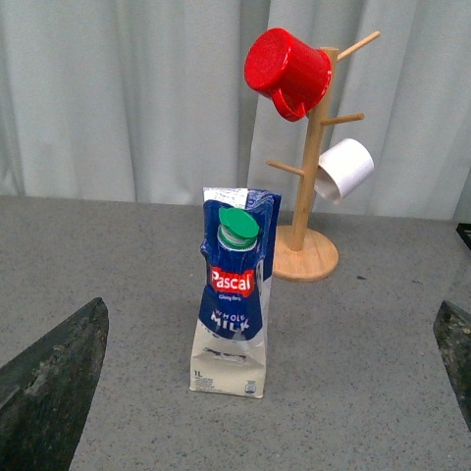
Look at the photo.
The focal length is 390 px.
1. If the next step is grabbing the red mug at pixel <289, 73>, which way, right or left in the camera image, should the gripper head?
Right
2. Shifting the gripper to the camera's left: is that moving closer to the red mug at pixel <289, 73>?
No
